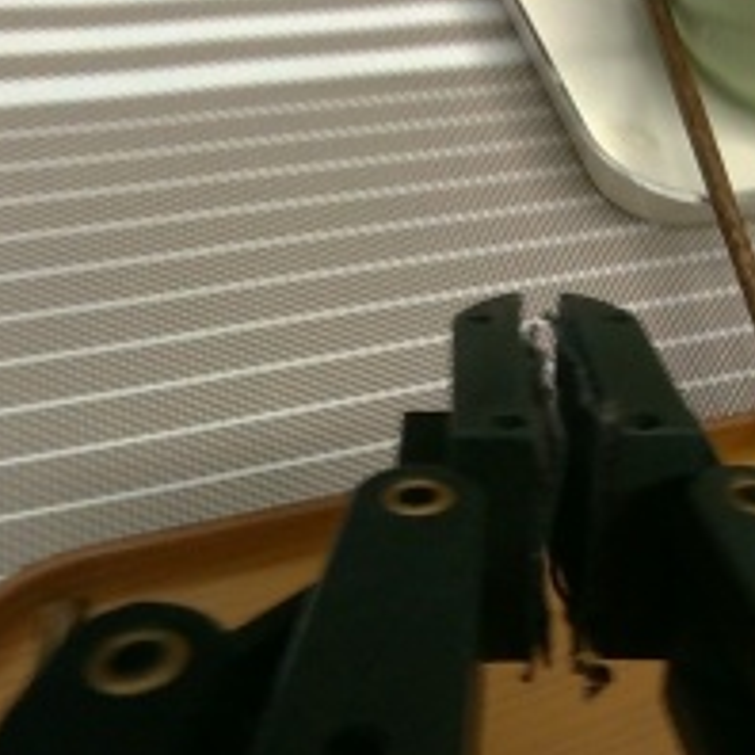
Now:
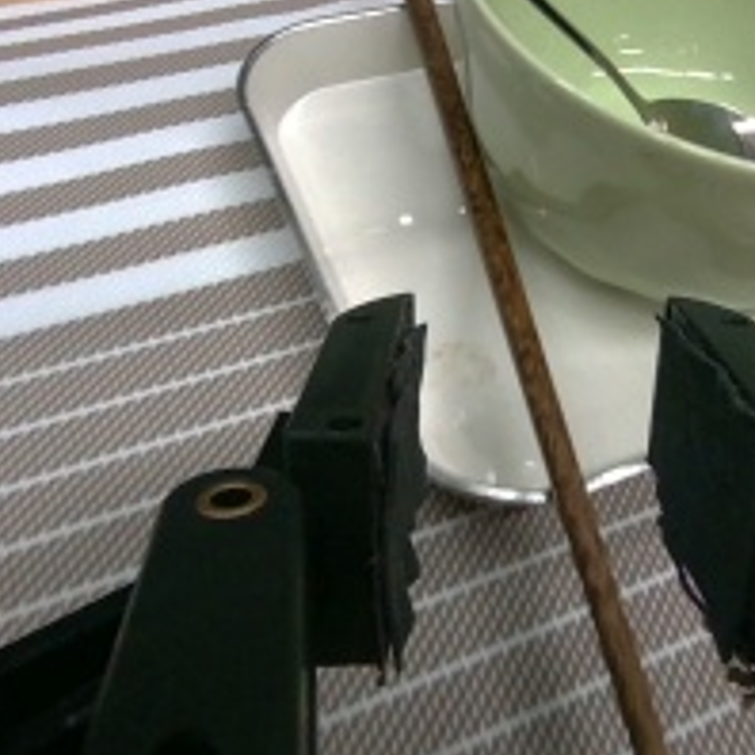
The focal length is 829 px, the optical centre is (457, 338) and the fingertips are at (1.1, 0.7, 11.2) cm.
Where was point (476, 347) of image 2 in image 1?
[646, 128]
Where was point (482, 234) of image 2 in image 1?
[665, 41]
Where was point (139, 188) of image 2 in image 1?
[402, 1]
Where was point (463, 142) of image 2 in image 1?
out of view
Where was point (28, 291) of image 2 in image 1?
[324, 52]
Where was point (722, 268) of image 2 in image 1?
out of view
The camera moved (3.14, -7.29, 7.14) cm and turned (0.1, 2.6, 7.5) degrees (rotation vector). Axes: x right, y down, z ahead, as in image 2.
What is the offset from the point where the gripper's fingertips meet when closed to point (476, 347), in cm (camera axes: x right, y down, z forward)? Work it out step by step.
Match in image 1: (646, 128)
Lens distortion: small
With the camera's turn undone = (646, 128) rotated by (-0.1, -2.6, -7.5) degrees = (578, 111)
Disparity in y = 111 - 347 = -236 px
Pixels from centre = 111 - 338 = -227 px
Depth = (focal length · move down - pixels from centre · move ahead) / disparity = (829 · (-7.29) - (-227) · 7.14) / (-236) = (-6043.41 - (-1620.78)) / (-236) = -4422.63 / (-236) = 18.7 cm
Right of the camera = (x - centre x) · depth / focal length = (476 - 457) · 18.7 / 829 = 0.4 cm
Down from the camera = (y - centre y) · depth / focal length = (347 - 338) · 18.7 / 829 = 0.2 cm
From the fingertips = (right, down, depth) - fingertips = (0.4, 0.2, 18.7) - (1.1, 0.7, 11.2) = (-0.7, -0.5, 7.5) cm
Between the fingers? no
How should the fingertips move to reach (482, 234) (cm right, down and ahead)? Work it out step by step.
Match in image 1: (665, 41)
Lens distortion: small
With the camera's turn undone = (665, 41) rotated by (-0.1, -2.6, -7.5) degrees = (586, 23)
Disparity in y = 23 - 234 = -211 px
Pixels from centre = 23 - 338 = -315 px
Depth = (focal length · move down - pixels from centre · move ahead) / disparity = (829 · (-7.29) - (-315) · 7.14) / (-211) = (-6043.41 - (-2249.1)) / (-211) = -3794.31 / (-211) = 18.0 cm
Right of the camera = (x - centre x) · depth / focal length = (482 - 457) · 18.0 / 829 = 0.5 cm
Down from the camera = (y - centre y) · depth / focal length = (234 - 338) · 18.0 / 829 = -2.3 cm
From the fingertips = (right, down, depth) - fingertips = (0.5, -2.3, 18.0) - (1.1, 0.7, 11.2) = (-0.6, -3.0, 6.8) cm
Between the fingers? no
